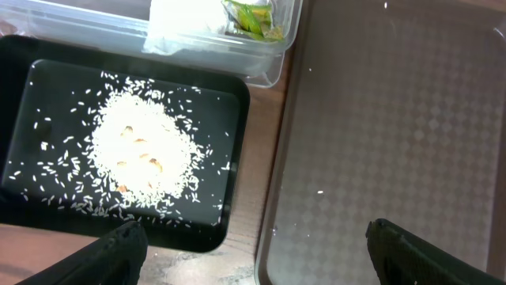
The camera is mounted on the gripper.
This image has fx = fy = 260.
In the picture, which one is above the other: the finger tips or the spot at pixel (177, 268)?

The finger tips.

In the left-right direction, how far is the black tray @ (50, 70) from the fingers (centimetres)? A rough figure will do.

Left by 24 centimetres.

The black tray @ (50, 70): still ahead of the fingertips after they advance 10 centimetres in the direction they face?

Yes.

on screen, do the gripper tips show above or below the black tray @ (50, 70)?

Below.

